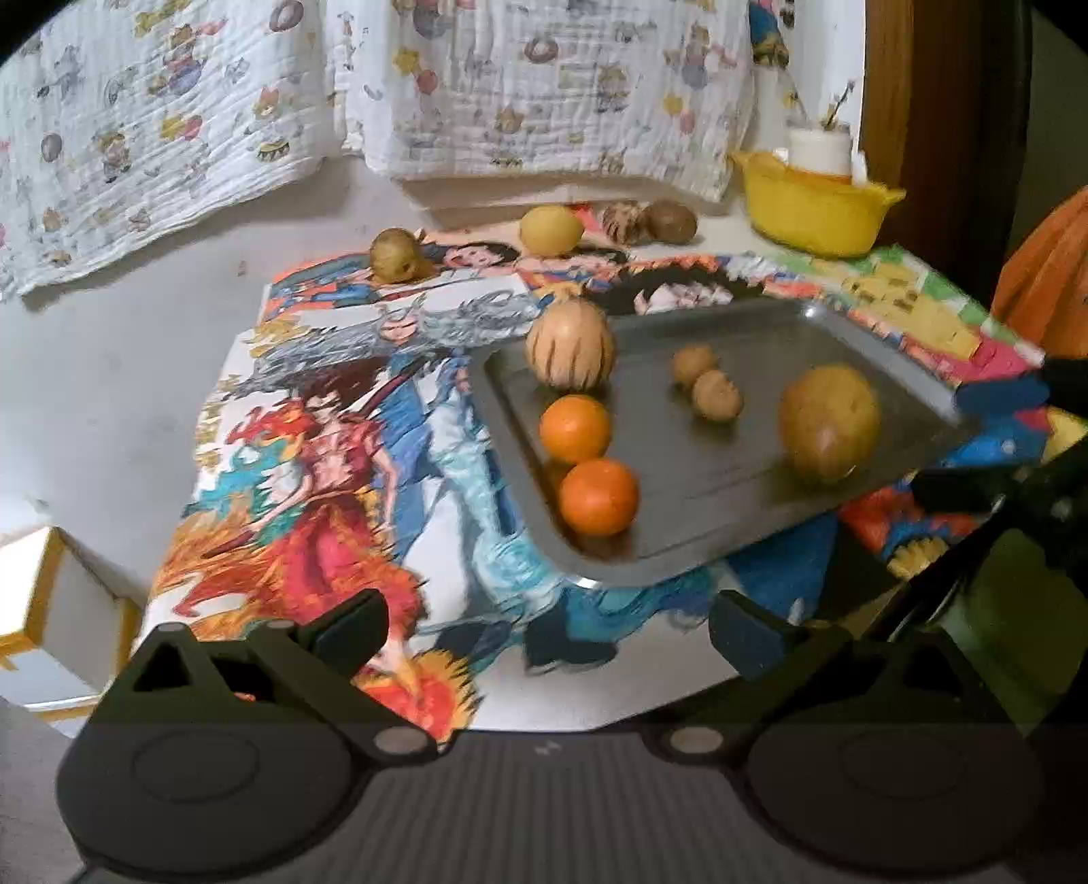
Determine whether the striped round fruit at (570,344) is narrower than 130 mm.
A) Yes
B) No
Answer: A
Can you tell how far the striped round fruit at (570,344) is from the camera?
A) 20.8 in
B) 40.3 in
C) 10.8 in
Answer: C
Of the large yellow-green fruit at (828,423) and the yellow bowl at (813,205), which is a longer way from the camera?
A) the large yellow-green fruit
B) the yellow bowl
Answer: B
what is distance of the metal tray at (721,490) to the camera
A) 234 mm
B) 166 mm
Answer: A
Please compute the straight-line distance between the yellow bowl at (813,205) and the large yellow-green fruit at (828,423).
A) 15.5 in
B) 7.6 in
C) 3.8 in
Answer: A
